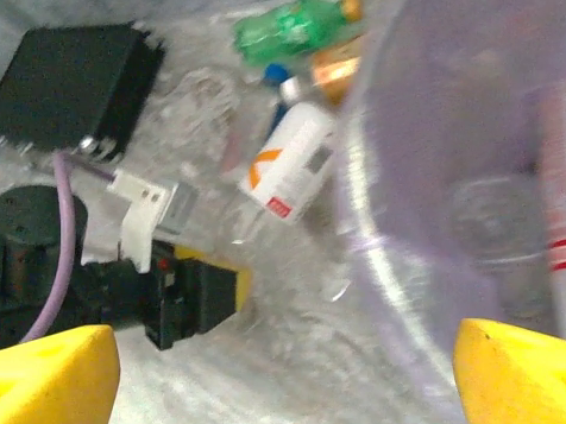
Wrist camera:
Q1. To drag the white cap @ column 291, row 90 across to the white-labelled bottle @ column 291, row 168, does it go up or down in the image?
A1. down

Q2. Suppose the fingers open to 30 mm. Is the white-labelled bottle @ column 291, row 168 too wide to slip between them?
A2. Yes

